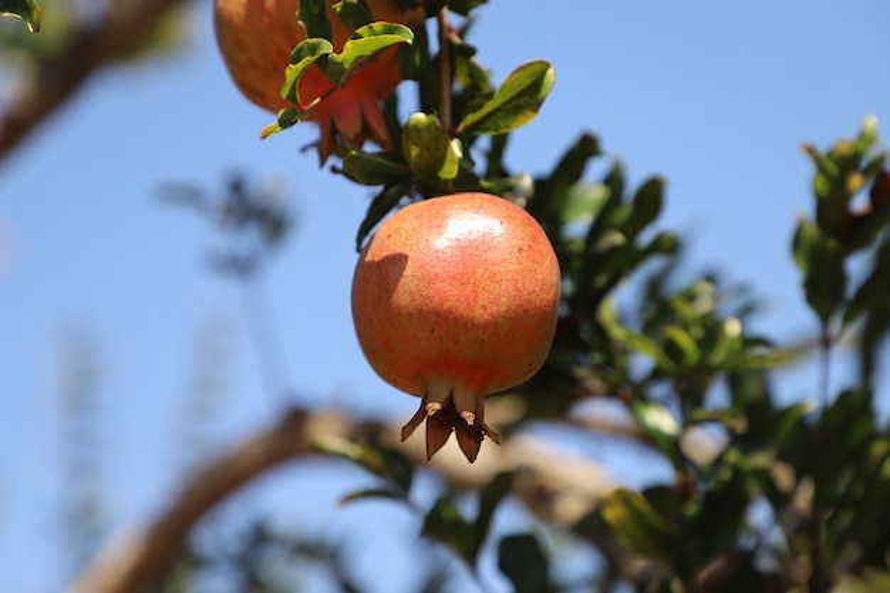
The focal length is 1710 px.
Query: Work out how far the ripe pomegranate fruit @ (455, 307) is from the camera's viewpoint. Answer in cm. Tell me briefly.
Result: Somewhere near 57.9 cm.
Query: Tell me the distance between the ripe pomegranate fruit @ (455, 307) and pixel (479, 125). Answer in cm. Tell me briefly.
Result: About 12.0 cm.
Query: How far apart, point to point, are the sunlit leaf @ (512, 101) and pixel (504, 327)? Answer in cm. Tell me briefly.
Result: Around 11.7 cm.
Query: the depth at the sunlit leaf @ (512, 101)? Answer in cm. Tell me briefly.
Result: Maybe 66.3 cm.
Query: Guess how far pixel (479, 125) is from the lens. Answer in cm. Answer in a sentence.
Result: Pixel (479, 125) sits about 67.5 cm away.
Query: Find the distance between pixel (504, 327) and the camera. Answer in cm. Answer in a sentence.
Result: I'd say 58.4 cm.
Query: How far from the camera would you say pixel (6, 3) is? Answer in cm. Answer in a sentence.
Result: I'd estimate 61.2 cm.
